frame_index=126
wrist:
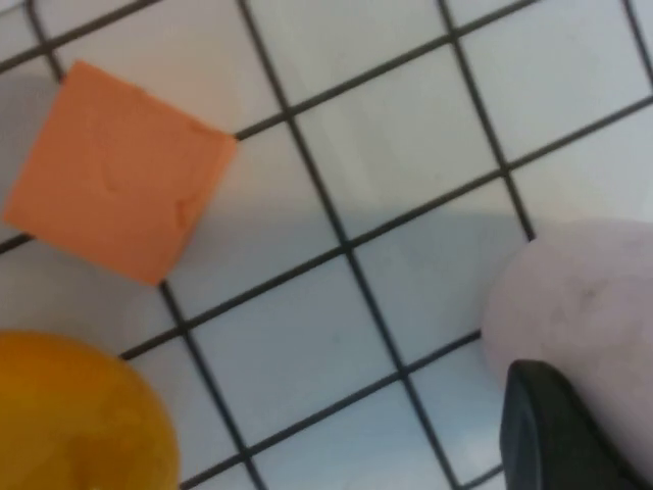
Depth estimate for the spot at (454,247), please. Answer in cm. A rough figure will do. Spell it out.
Nineteen centimetres
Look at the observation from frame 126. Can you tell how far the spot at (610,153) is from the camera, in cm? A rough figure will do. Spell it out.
Twenty centimetres
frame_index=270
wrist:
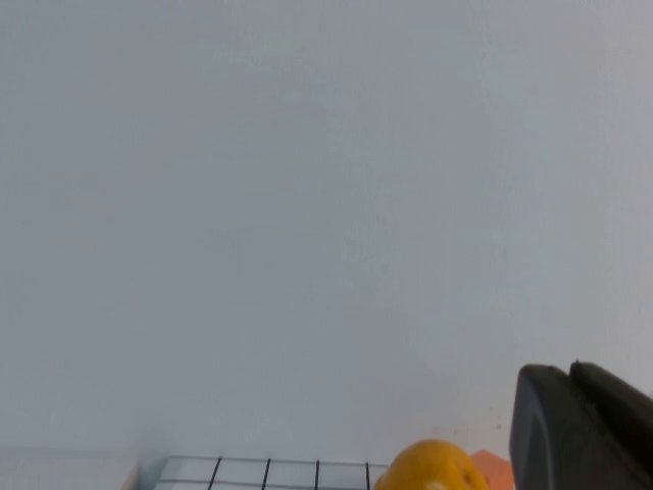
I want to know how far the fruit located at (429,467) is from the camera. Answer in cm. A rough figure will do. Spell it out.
Forty-six centimetres
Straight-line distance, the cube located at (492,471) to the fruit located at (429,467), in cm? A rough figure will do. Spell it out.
Nine centimetres
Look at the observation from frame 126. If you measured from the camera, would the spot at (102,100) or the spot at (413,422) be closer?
The spot at (102,100)
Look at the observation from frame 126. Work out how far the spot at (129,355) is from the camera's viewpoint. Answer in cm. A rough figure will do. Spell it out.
Eighteen centimetres
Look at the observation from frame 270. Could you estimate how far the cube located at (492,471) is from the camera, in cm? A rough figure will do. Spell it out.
Fifty-two centimetres
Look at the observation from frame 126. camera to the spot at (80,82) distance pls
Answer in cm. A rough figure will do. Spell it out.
Fifteen centimetres
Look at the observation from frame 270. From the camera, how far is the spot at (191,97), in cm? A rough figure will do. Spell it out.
Forty-eight centimetres
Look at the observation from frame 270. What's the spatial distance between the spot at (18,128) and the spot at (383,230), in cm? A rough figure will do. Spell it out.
Thirty centimetres
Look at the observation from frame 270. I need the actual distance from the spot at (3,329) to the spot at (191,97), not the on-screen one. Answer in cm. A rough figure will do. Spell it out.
Twenty-six centimetres
